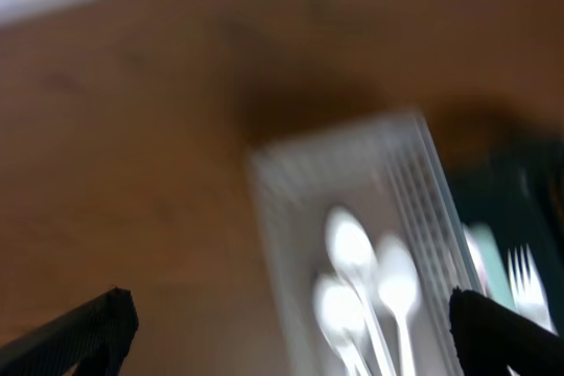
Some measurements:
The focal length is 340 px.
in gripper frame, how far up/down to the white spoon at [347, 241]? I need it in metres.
0.113 down
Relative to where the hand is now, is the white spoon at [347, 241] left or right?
right
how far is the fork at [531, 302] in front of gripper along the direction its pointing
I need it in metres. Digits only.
0.147
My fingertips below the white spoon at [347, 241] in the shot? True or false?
True.
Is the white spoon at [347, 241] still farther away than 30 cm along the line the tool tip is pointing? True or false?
False.
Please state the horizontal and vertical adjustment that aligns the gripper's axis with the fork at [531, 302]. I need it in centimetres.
21.0 right, 14.4 down
